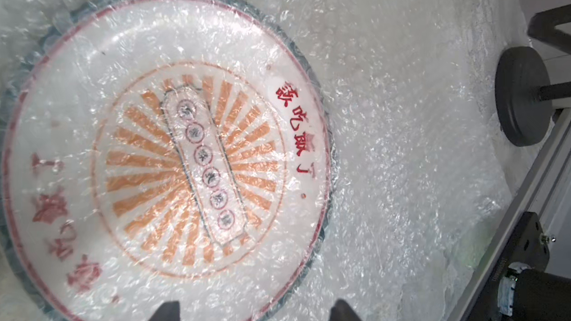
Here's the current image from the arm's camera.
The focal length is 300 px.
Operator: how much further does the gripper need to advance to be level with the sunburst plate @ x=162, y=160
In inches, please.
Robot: That'd be 2.8 in.
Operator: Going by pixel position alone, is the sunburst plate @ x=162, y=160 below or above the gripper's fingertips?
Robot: In the camera image, the sunburst plate @ x=162, y=160 is above the gripper's fingertips.
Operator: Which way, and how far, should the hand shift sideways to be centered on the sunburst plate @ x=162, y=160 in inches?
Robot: Roughly 2.0 in to the left.
